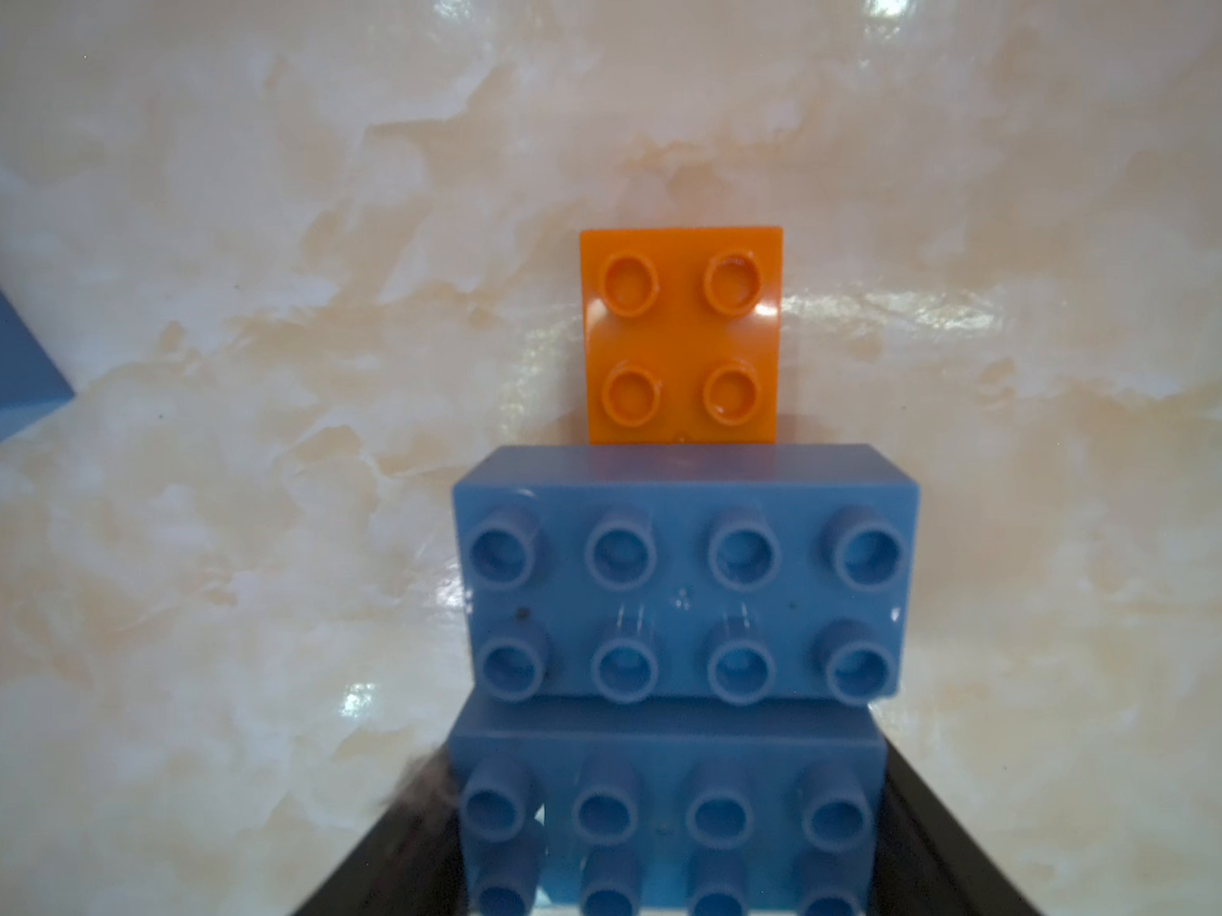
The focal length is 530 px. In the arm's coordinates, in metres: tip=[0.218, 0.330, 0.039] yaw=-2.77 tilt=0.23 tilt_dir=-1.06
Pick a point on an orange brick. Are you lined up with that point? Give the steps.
Orange brick: pixel (679, 288)
Going straight down, the gripper lands at: (655, 764)
Error right in the picture ≈ 0.003 m
Error up in the picture ≈ 0.077 m
Picture right, in the arm's axes = (cos(yaw), sin(yaw)) = (cos(-2.77), sin(-2.77)) = (-0.932, -0.363)
Picture up, in the arm's axes = (-sin(yaw), cos(yaw)) = (0.363, -0.932)
Move = error right · picture right + error up · picture up = 0.003 · (-0.932, -0.363) + 0.077 · (0.363, -0.932) = (0.025, -0.073) m
New position = tip + move = (0.218, 0.330) + (0.025, -0.073) = (0.243, 0.257) m
Distance to move = √(0.025² + (-0.073)²) = 0.077 m
Lined up (within 0.02 m)? 0.077 ≥ 0.02, so no
